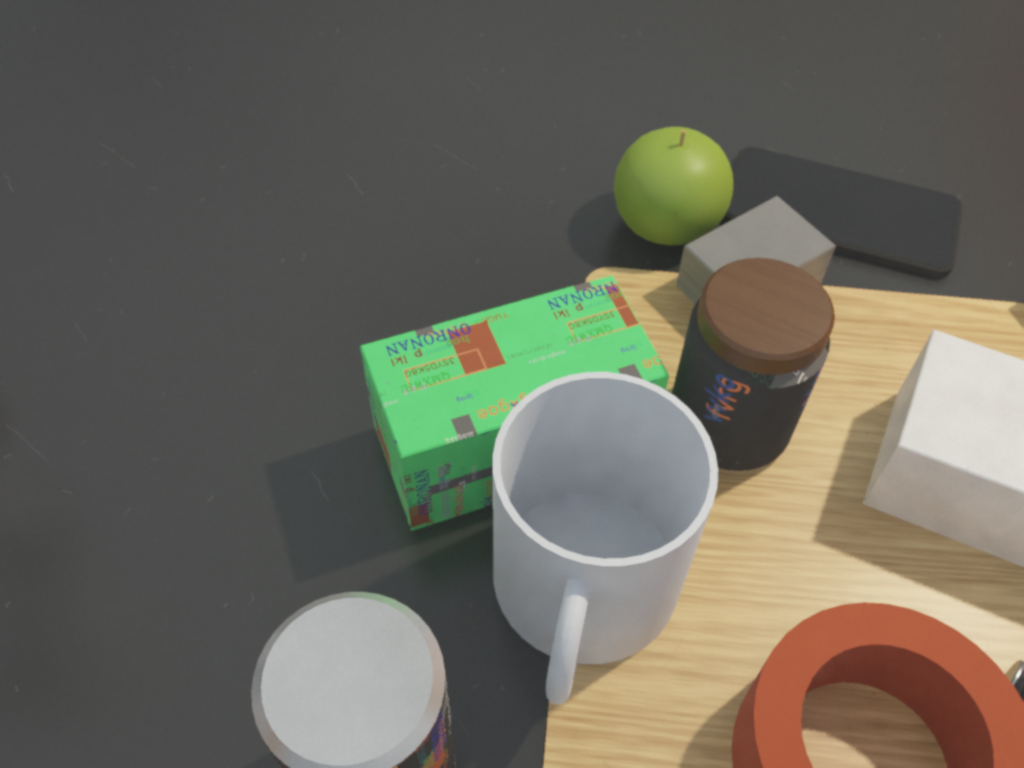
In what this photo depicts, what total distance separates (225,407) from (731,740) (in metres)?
0.31

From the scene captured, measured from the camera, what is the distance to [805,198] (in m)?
0.64

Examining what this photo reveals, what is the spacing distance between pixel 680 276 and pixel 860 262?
0.385ft

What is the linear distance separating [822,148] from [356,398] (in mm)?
358

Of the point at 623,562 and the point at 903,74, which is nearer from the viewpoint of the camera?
the point at 623,562

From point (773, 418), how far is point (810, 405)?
0.08 m

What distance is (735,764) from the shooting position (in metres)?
0.44

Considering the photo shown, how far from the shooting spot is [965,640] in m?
0.43

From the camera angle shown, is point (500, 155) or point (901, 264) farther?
point (500, 155)

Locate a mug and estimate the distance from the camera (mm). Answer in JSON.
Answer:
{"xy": [597, 501], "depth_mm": 519}

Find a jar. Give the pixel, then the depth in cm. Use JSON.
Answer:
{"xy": [754, 357], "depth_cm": 45.5}

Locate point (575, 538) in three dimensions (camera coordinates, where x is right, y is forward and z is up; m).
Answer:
(0.032, 0.507, -0.077)

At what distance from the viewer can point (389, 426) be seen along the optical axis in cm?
46.4

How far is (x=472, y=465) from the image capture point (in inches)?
18.98

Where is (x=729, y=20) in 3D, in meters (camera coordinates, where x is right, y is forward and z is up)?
(0.163, 0.762, 0.272)

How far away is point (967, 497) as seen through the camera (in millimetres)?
484

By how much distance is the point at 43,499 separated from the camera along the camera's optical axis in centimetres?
52.2

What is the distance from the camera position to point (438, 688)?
1.138 feet

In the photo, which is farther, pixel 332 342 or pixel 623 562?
pixel 332 342
